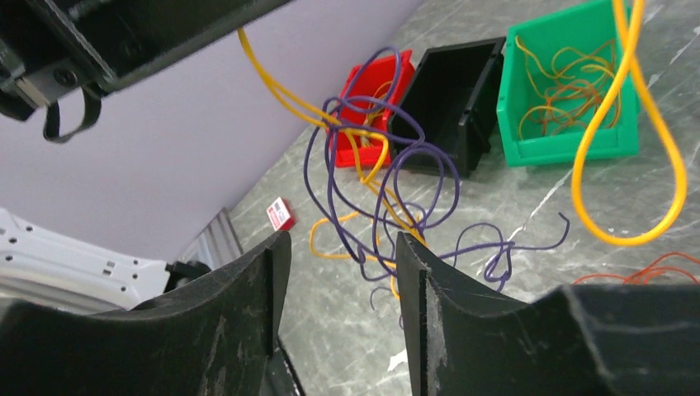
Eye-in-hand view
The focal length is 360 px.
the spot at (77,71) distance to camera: 12 cm
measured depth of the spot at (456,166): 44 cm
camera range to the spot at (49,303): 38 cm
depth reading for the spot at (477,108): 42 cm
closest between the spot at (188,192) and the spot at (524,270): The spot at (524,270)
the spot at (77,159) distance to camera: 61 cm
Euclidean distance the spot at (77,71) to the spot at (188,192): 66 cm
